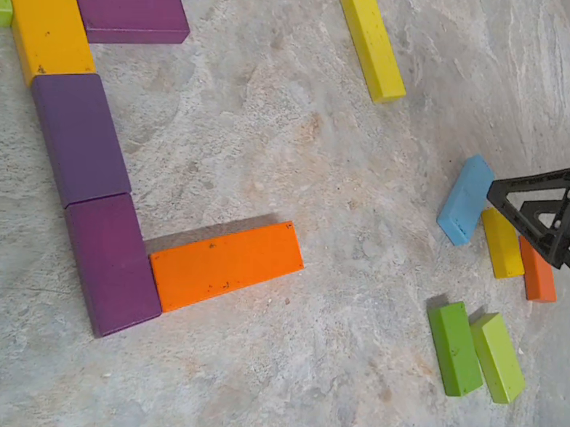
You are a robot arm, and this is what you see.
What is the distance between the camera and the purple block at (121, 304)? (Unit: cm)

22.2 centimetres

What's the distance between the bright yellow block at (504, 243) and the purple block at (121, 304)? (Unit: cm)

31.9 centimetres

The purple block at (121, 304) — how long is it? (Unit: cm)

5.7 centimetres

